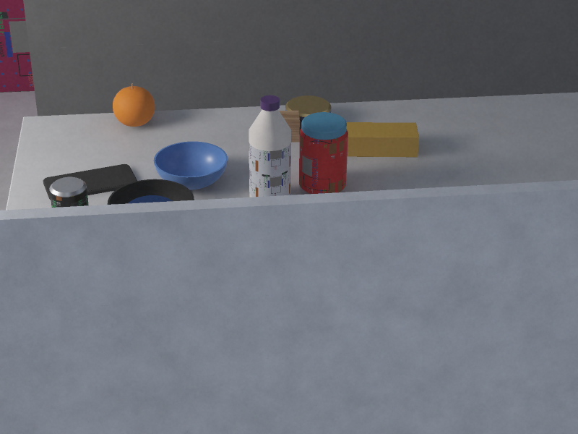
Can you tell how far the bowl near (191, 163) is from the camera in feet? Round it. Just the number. 6
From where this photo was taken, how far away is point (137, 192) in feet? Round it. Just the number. 6
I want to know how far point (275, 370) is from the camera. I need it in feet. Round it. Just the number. 5
